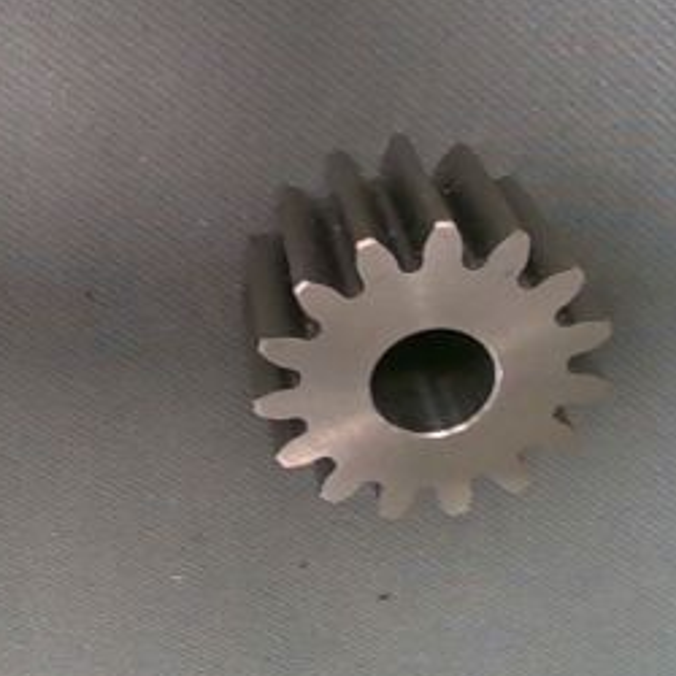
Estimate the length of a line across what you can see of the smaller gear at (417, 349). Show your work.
Real size ≈ 4.5 cm
Edge pixels: (304, 193), (518, 488)
Size in pixels = √((518 - 304)² + (488 - 193)²) = 364 px
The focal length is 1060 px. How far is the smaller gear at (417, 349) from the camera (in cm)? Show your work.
Distance = focal length × real size / size in pixels = 1060 × 4.5 / 364 = 13.1 cm
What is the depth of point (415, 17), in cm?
13.0
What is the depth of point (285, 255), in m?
0.127
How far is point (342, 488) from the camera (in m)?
0.129
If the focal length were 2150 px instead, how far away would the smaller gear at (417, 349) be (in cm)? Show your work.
Distance = focal length × real size / size in pixels = 2150 × 4.5 / 364 = 26.6 cm
